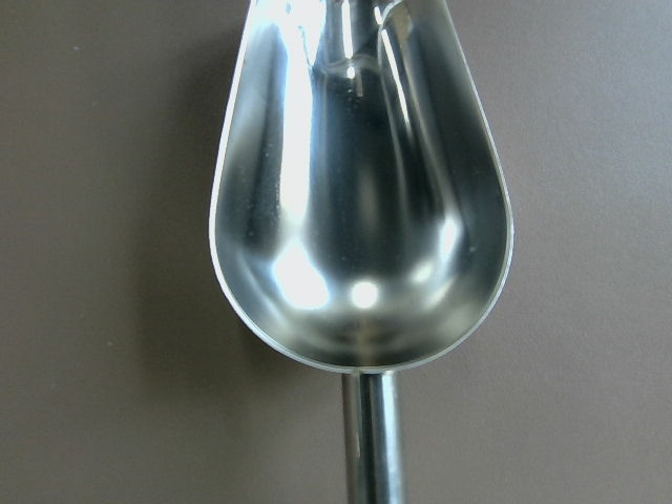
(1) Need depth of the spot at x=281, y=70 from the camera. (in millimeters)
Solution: 180 millimetres
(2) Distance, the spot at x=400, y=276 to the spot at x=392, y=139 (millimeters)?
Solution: 52 millimetres
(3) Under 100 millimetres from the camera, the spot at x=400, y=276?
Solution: no
